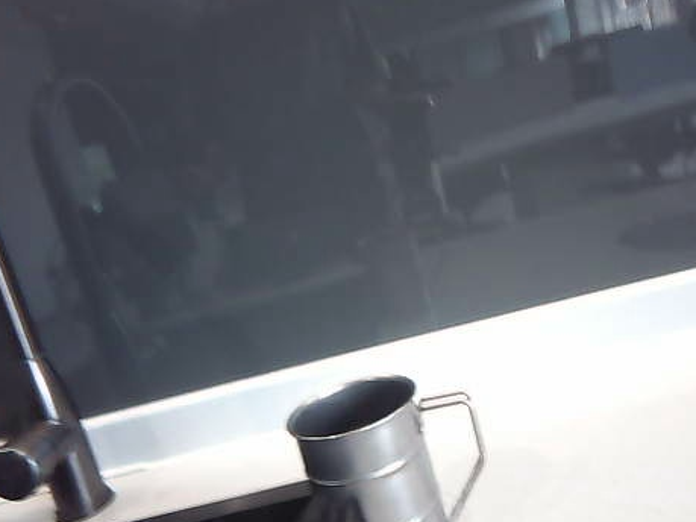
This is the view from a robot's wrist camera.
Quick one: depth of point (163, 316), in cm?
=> Close to 65.7 centimetres.
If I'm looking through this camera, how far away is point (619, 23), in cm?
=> It's about 58.1 centimetres away.
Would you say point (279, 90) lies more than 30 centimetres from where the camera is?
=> Yep
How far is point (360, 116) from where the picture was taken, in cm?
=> Roughly 61.2 centimetres.
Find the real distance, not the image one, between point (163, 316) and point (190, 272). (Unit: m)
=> Close to 0.050 metres.
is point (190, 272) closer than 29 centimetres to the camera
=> Nope
